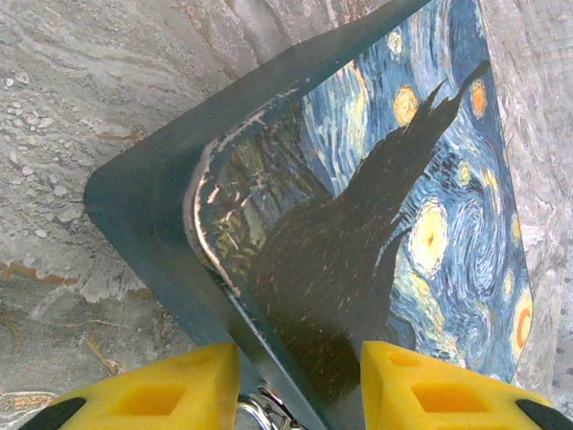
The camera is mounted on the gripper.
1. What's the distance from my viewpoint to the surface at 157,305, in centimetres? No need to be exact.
I'd say 14 centimetres.
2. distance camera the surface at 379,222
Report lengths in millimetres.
I'd say 96 millimetres.
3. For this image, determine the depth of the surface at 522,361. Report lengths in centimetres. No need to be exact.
That's 44 centimetres.
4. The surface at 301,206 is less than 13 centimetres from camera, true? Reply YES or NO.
YES
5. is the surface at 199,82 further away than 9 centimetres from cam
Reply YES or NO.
YES
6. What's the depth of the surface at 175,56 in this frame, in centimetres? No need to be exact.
About 13 centimetres.
